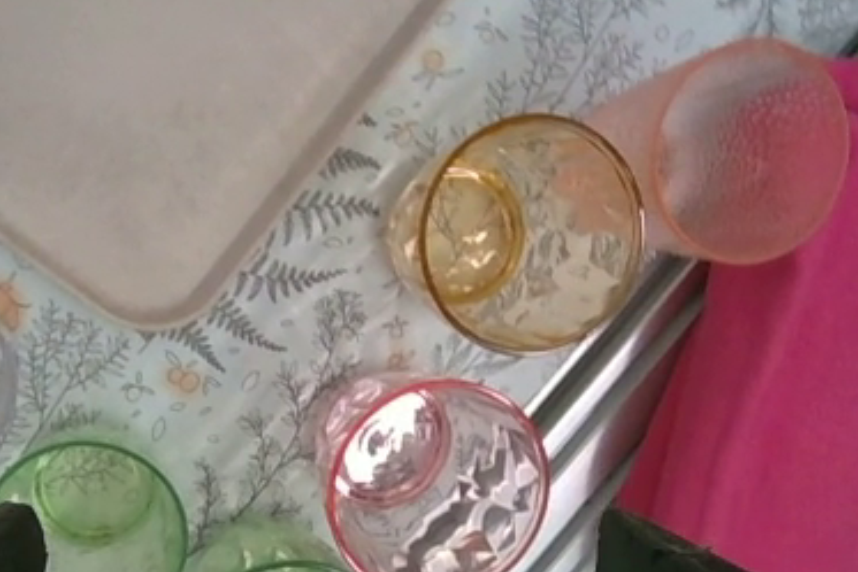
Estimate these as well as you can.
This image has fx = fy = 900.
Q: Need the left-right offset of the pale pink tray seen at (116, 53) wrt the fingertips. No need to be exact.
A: About 8 centimetres left.
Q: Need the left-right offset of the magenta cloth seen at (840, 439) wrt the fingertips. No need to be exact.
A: About 23 centimetres right.
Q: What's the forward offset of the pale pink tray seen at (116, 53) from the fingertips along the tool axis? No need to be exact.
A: 26 centimetres or so.
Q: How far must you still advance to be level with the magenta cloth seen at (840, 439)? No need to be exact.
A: That'd be 17 centimetres.
